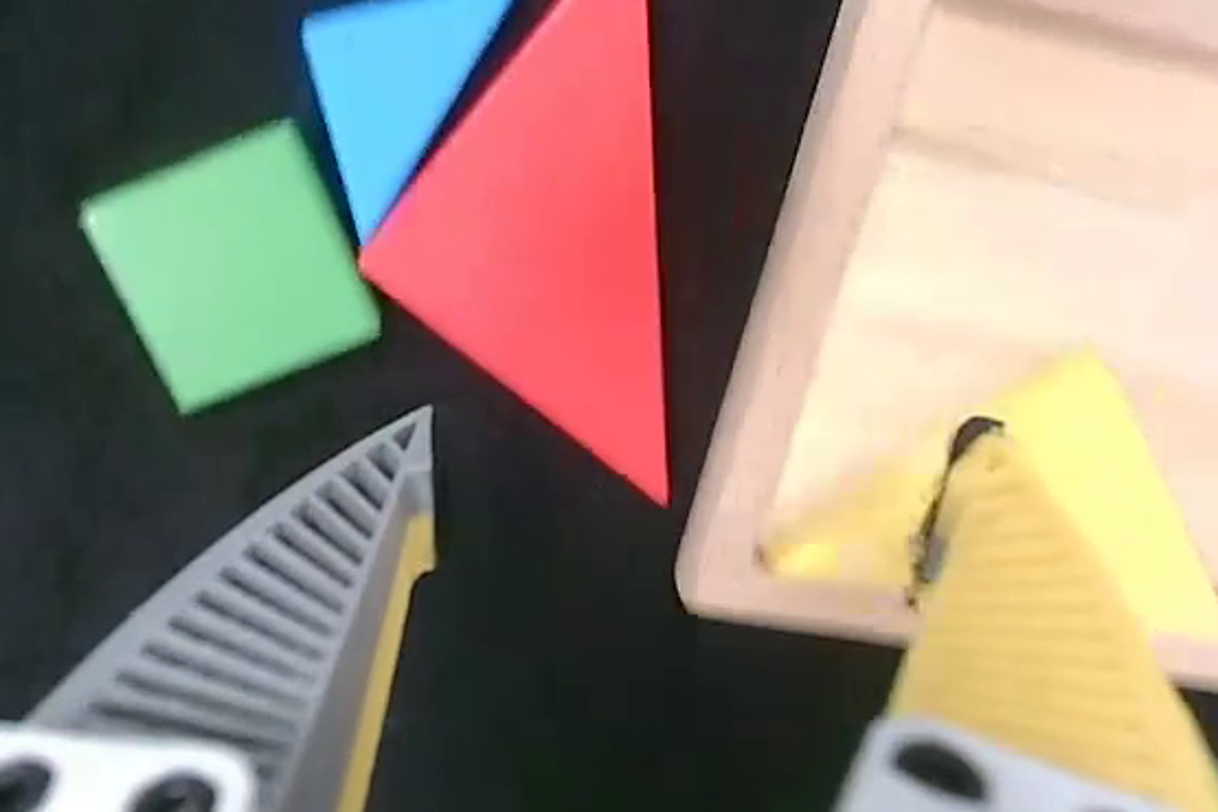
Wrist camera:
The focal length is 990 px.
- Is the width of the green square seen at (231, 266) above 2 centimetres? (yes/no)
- Yes.
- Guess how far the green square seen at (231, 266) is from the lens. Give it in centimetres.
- 15.6 centimetres.
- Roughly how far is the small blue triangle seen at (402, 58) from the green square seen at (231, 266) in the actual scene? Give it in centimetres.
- 4.2 centimetres.
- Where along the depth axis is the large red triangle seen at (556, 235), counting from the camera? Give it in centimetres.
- 16.0 centimetres.
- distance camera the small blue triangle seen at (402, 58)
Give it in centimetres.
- 14.9 centimetres.
